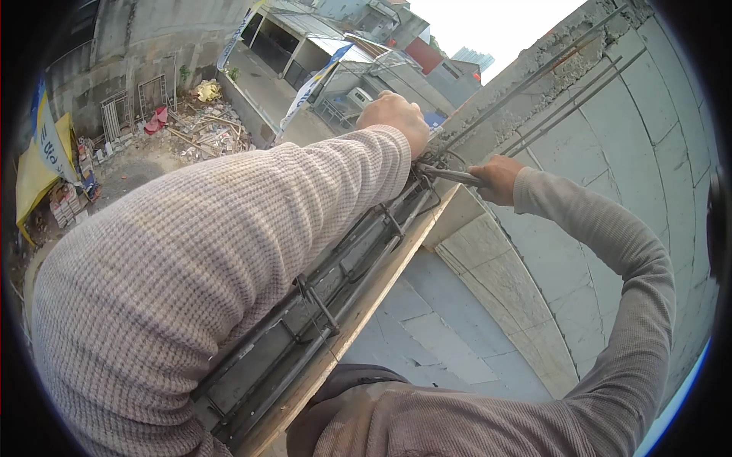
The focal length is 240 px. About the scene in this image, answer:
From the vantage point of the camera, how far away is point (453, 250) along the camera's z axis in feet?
2.051

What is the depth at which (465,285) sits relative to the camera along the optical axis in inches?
26.55

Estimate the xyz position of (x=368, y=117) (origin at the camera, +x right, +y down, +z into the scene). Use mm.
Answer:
(0, -120, 240)

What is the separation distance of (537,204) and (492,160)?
0.111m

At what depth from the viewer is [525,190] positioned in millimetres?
309

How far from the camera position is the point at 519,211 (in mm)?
343

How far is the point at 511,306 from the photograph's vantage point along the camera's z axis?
24.42 inches

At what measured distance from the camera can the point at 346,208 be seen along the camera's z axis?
148 millimetres

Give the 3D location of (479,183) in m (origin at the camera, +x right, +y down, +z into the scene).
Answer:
(0.202, -0.076, 0.388)

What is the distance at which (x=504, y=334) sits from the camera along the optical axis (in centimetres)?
69.4

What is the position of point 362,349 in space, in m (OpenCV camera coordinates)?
(-0.035, 0.725, 1.243)

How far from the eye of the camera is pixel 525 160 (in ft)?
1.639

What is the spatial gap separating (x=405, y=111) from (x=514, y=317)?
746 millimetres

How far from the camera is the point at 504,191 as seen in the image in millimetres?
339
